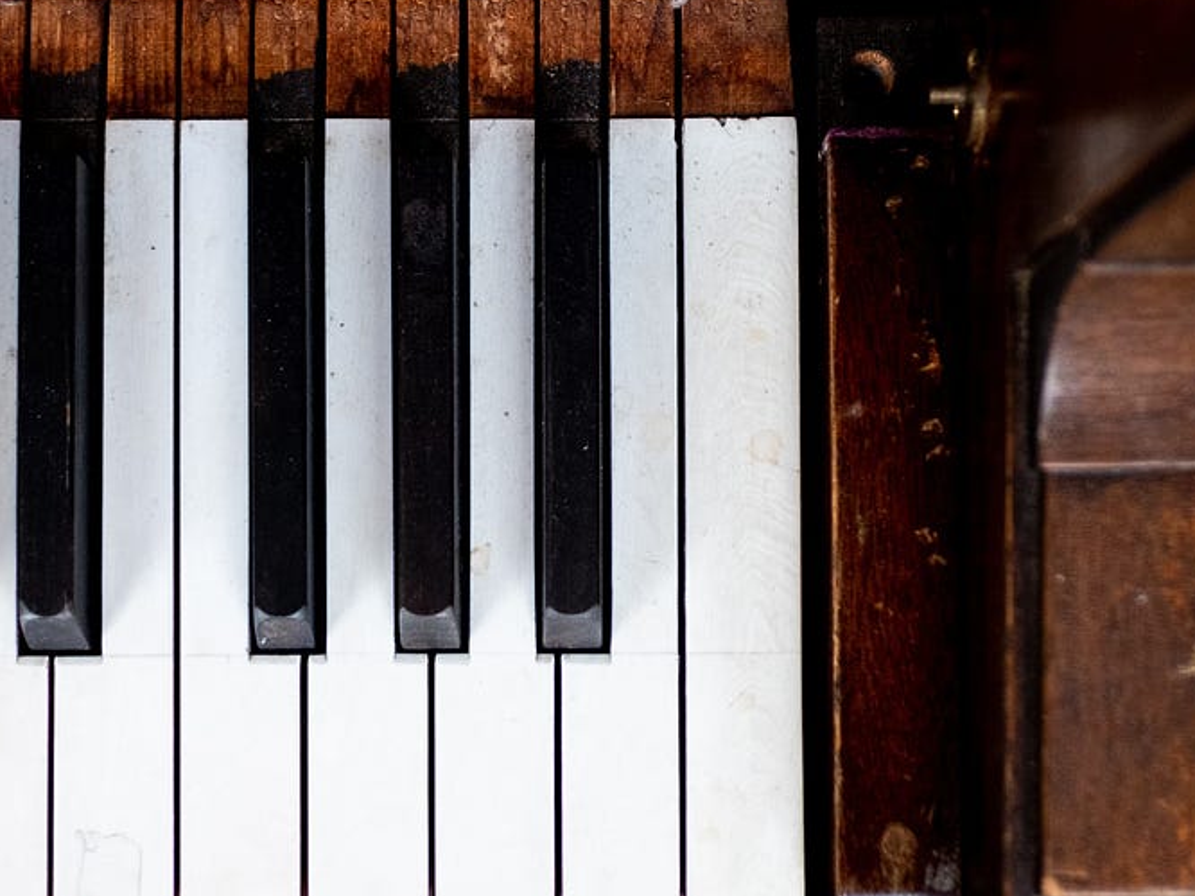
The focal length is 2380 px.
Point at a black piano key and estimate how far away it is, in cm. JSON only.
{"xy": [287, 360], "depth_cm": 43.7}
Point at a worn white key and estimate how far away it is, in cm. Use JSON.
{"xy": [131, 570], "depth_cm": 44.4}
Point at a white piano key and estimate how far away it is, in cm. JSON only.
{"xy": [743, 525], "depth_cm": 44.6}
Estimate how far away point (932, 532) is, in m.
0.436
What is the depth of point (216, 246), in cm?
44.4
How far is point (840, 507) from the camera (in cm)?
43.9
